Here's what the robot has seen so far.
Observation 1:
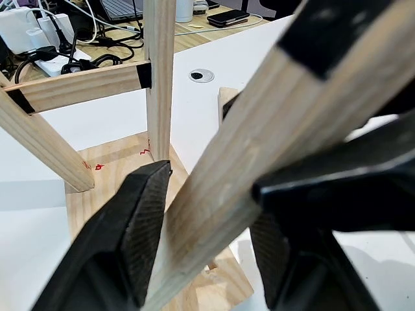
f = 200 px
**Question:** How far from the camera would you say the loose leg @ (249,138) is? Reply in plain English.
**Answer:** 6.3cm or so.

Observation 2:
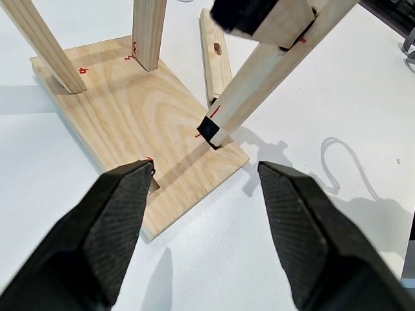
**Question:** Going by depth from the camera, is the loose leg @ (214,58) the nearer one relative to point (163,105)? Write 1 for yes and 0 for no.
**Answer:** 0

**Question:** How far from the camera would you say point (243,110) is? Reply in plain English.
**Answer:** The depth is 18.9cm.

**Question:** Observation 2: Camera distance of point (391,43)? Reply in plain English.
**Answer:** It's about 59.1cm away.

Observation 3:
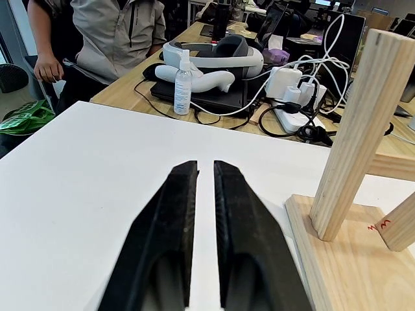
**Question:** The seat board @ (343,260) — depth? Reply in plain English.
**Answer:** 22.2cm.

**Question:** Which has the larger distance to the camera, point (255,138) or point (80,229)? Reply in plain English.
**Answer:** That would be point (255,138).

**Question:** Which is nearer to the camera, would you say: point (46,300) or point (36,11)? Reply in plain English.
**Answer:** Point (46,300) is the nearer one.

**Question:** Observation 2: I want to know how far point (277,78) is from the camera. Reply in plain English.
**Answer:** Looks like 16.7cm.

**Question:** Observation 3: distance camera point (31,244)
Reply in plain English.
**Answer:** The depth is 21.5cm.

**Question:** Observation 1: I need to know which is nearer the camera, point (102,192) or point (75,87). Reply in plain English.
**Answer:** Point (75,87) is in front.

